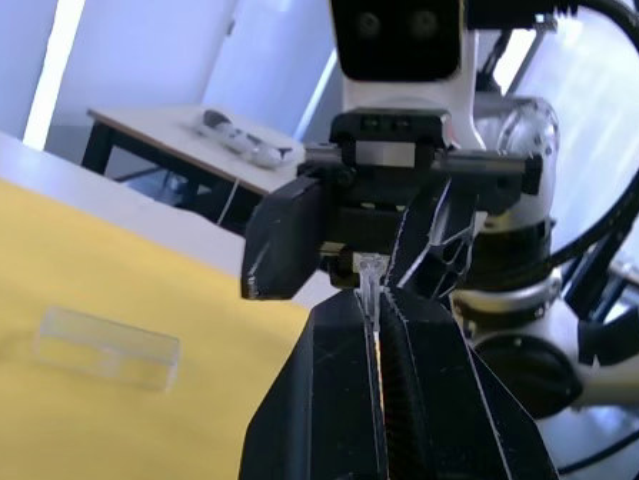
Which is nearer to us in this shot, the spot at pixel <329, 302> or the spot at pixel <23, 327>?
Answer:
spot at pixel <329, 302>
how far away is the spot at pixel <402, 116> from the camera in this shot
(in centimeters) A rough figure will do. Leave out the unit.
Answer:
18
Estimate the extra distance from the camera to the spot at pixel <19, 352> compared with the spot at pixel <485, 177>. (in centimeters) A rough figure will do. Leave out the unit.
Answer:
17
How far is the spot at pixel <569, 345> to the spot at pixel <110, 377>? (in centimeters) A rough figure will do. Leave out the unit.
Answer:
28
